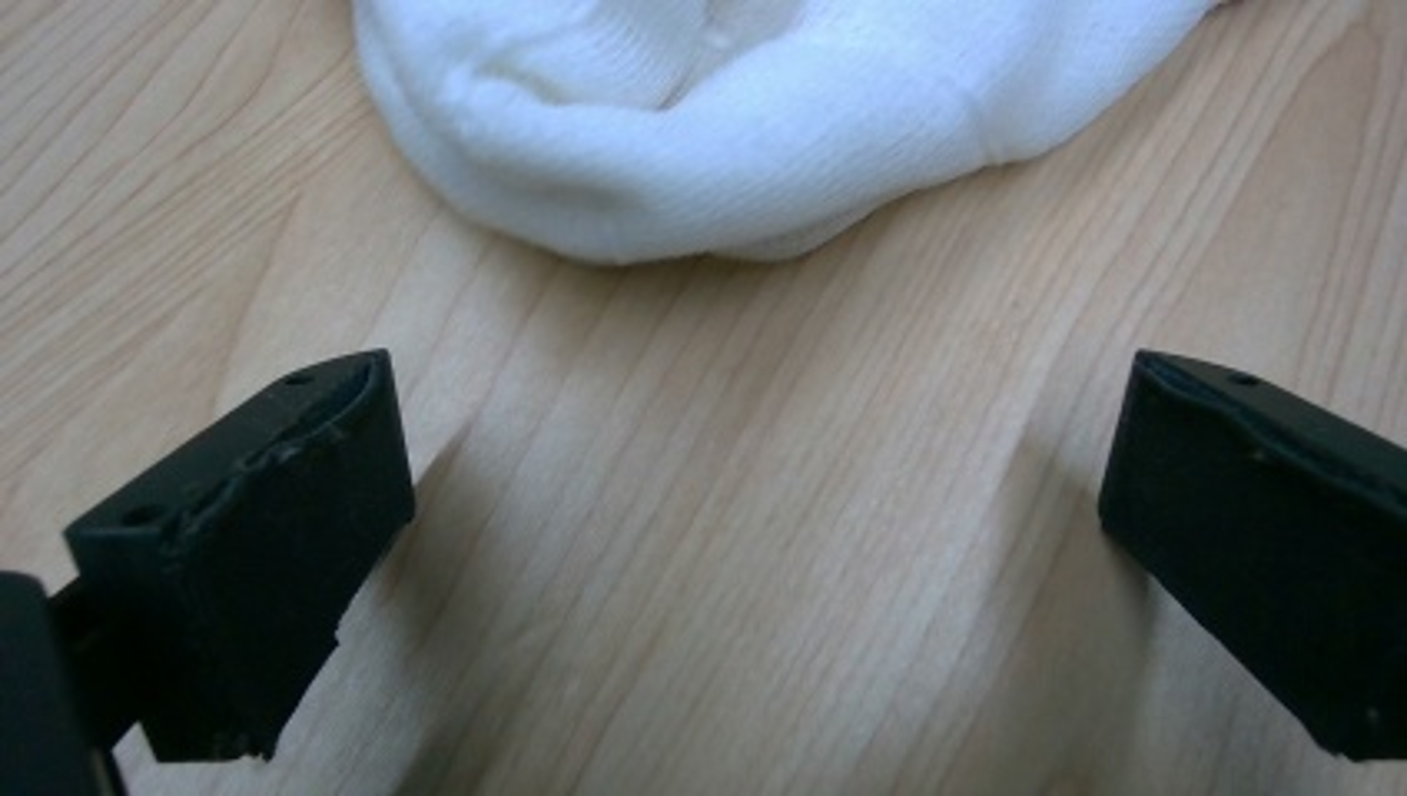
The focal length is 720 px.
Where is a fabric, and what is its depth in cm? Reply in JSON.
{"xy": [638, 127], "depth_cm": 9.0}
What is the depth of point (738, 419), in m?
0.100
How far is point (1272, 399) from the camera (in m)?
0.069
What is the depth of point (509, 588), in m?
0.091
